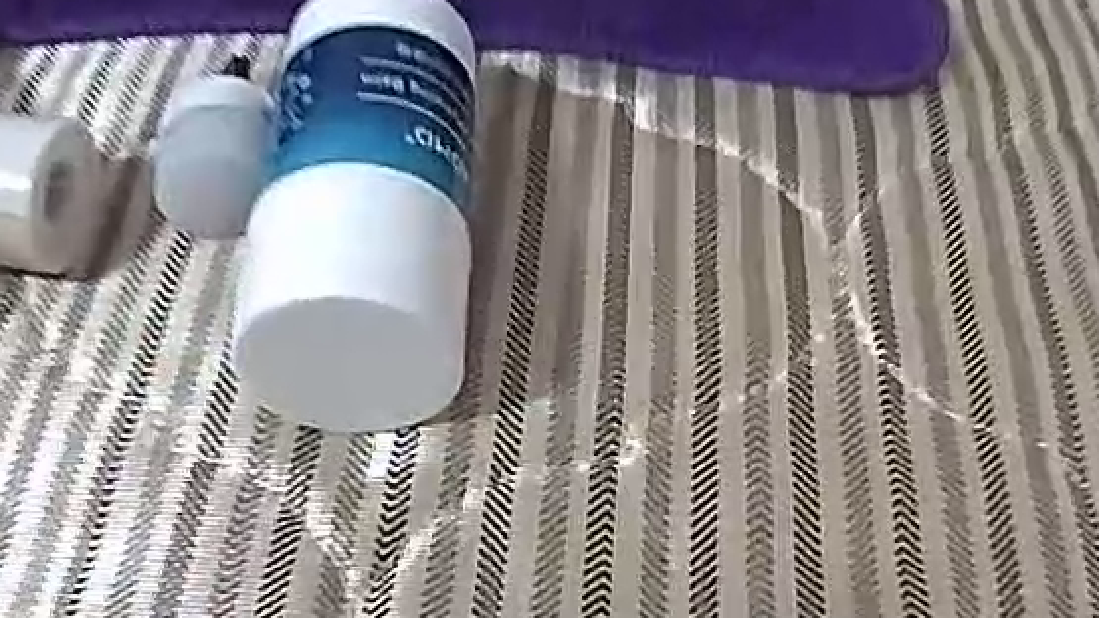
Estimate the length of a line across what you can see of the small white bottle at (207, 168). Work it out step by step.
Actual span: about 3.1 cm
Opposite edges: (197, 236), (223, 68)
Apparent span = sqrt((223 - 197)^2 + (236 - 68)^2) = 170 px
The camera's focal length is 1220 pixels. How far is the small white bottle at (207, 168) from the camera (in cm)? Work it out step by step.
Distance = focal length * actual span / apparent span = 1220 * 3.1 / 170 = 22.2 cm
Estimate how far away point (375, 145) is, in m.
0.186
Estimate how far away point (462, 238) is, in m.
0.187
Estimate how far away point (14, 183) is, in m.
0.197
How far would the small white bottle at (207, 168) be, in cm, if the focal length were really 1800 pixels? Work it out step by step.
Distance = focal length * actual span / apparent span = 1800 * 3.1 / 170 = 32.8 cm
